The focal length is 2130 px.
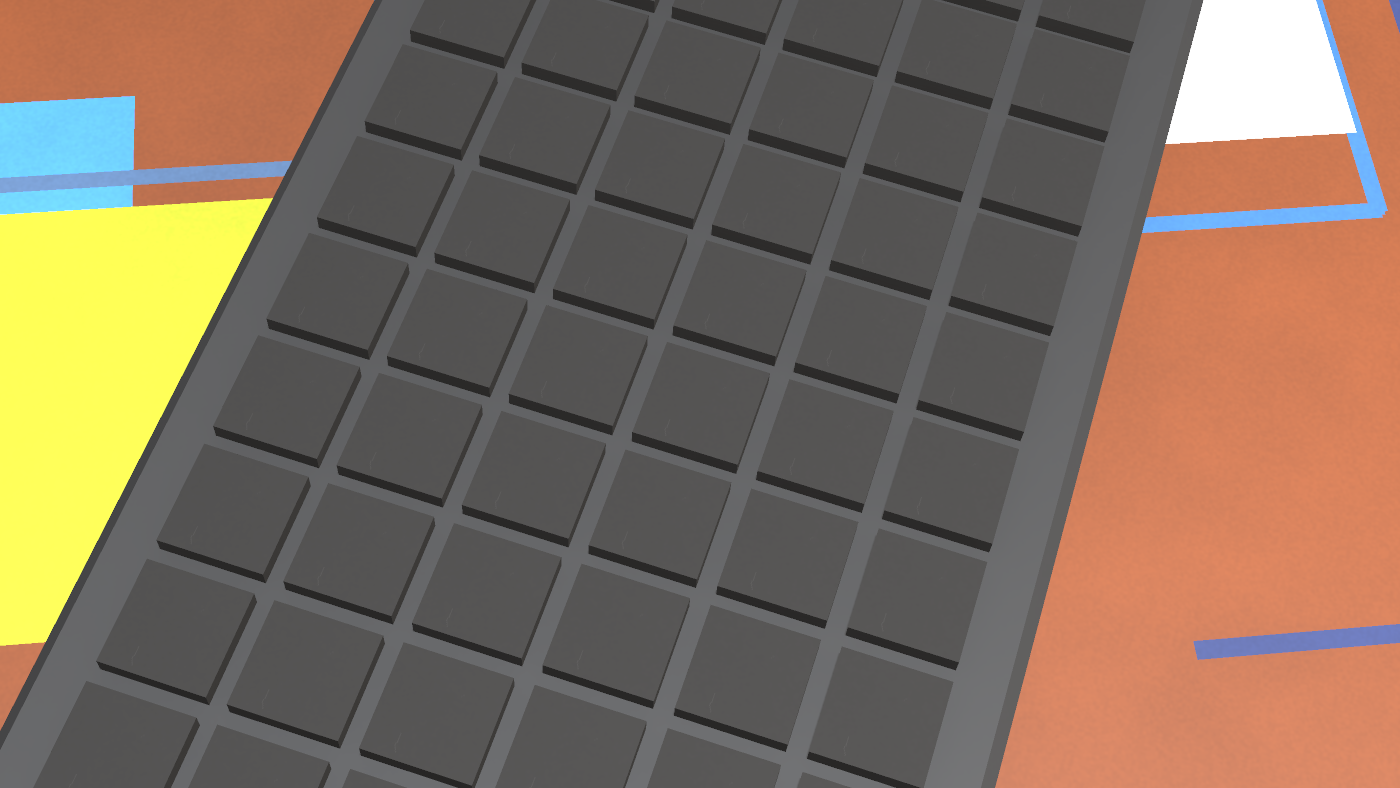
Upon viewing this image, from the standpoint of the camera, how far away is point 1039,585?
303 millimetres

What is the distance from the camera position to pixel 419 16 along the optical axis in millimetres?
342

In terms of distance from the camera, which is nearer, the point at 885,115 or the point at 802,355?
the point at 802,355

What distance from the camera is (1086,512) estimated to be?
32.4 cm

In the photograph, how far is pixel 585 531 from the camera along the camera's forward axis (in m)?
0.30

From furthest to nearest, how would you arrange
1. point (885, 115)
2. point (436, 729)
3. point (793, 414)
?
point (885, 115)
point (793, 414)
point (436, 729)

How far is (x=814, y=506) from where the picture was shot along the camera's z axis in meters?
0.31

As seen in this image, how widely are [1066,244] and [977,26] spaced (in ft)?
0.14

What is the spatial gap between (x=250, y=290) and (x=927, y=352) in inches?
4.02

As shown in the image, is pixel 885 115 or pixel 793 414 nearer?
pixel 793 414

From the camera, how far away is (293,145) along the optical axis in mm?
350

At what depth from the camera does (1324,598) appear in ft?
1.05

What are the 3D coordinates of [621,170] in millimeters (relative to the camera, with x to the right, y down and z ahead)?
(-12, -35, 330)

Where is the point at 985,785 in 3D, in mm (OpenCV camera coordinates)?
(39, 53, 289)

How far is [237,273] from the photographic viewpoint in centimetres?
32.2

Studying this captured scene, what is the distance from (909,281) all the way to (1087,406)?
33 millimetres

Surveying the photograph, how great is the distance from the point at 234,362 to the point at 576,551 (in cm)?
5.9

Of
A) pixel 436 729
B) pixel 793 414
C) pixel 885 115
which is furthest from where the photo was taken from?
pixel 885 115

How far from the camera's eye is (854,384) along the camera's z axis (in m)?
0.32

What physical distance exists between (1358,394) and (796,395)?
0.09 meters

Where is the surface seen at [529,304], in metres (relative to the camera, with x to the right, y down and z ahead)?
(-0.026, -0.013, 0.321)

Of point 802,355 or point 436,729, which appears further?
point 802,355

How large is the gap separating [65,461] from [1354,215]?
0.21 meters
